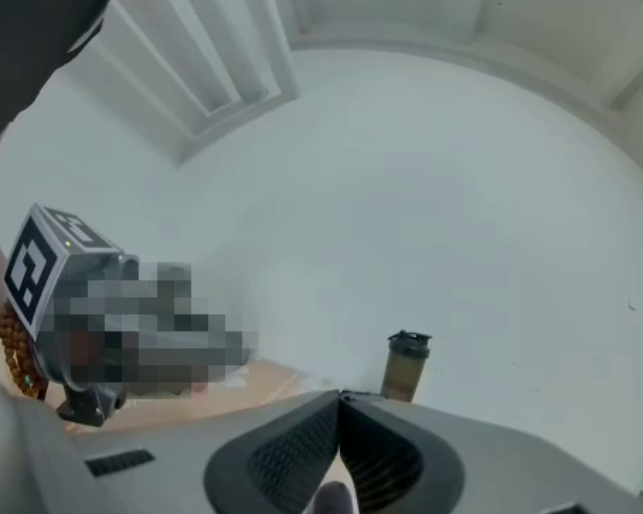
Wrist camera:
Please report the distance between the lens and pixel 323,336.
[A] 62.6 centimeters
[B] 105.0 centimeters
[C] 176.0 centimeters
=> A
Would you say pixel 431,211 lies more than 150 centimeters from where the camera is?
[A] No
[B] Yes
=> A
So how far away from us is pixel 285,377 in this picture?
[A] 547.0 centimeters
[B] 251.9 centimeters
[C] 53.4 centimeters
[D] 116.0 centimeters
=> C
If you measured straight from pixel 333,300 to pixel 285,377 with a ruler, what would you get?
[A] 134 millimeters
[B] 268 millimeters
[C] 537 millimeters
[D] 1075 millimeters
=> B
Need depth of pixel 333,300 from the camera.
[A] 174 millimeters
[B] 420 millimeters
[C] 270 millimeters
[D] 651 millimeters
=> D
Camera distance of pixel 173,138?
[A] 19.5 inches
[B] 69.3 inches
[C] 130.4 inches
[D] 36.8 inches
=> D
